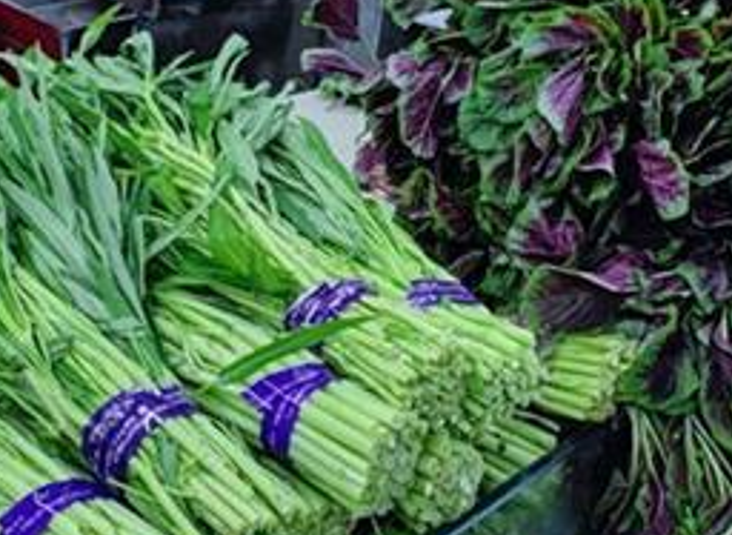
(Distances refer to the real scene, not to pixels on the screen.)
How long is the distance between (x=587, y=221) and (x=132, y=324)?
60cm

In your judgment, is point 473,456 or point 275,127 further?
point 275,127

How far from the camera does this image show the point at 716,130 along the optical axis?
1.23 m

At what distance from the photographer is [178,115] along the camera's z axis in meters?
1.19

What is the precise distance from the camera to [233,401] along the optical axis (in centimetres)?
88

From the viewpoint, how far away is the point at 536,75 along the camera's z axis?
1253 millimetres

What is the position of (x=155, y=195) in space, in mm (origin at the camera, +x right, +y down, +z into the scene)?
(-218, -75, 1080)

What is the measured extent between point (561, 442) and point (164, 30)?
2.59 metres

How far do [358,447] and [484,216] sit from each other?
55 cm

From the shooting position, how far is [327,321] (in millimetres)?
923

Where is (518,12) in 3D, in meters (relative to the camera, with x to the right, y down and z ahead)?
(0.20, -0.33, 1.35)

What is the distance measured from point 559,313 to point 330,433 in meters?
0.45

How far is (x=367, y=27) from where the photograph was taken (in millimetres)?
4346

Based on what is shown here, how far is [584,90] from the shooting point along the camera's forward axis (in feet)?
3.96

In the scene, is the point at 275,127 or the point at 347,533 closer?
the point at 347,533

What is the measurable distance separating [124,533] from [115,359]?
0.17 meters

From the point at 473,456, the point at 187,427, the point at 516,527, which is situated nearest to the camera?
the point at 187,427

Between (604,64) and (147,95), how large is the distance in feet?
1.72

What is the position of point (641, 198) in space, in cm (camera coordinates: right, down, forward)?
(32, -8, 126)

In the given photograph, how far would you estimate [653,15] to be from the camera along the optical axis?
1.24 meters

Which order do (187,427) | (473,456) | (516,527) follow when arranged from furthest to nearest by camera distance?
(516,527) → (473,456) → (187,427)

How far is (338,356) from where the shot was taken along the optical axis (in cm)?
90
